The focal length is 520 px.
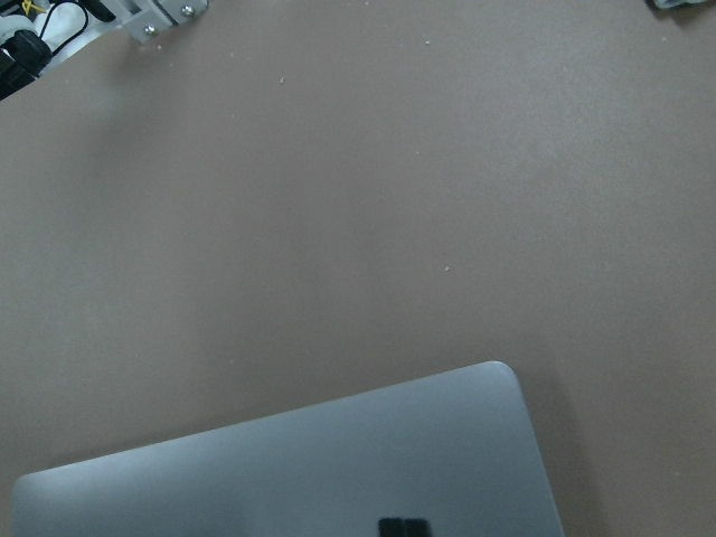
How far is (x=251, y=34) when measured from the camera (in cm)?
35.2

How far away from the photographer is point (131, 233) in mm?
329

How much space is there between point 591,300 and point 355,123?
0.529 ft

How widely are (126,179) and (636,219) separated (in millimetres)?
305

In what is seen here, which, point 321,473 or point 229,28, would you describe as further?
point 229,28

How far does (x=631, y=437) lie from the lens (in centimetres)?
21.0

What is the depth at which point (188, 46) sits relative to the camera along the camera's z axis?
36.8 centimetres

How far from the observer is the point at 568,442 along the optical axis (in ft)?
0.71

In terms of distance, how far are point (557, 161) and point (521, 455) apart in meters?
0.14

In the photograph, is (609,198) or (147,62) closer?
(609,198)

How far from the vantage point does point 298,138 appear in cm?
31.1

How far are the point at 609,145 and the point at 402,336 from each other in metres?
0.14

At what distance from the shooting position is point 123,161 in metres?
0.35

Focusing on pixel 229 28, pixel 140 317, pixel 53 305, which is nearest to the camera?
pixel 140 317

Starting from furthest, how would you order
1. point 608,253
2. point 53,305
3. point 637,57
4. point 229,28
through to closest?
point 229,28, point 53,305, point 637,57, point 608,253

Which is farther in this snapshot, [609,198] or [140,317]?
[140,317]

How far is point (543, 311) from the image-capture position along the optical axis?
0.774 feet

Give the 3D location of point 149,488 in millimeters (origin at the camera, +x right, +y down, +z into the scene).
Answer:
(-106, 112, 261)

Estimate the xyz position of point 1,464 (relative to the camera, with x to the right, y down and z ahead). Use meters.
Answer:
(-0.211, 0.117, 0.304)

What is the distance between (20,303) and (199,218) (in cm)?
14.0

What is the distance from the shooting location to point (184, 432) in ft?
0.90

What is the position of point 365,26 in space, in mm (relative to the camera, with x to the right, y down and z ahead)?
(4, -150, 323)

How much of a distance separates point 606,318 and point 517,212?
6.5 cm
